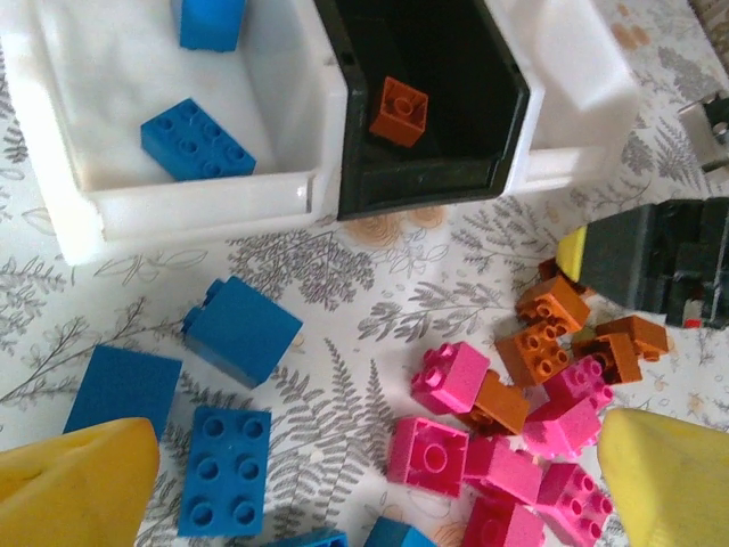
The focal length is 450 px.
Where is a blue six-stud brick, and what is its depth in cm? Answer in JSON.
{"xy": [223, 470], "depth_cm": 17.8}
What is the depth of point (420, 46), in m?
0.31
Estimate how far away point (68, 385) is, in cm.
18.3
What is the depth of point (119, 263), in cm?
20.7
